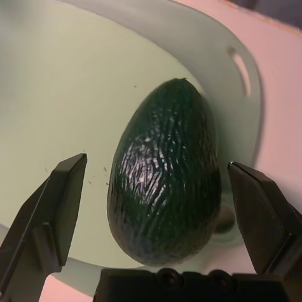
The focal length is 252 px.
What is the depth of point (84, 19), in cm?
16.2
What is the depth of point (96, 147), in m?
0.173
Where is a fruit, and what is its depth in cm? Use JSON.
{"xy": [165, 171], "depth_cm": 9.5}
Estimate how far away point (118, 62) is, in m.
0.158
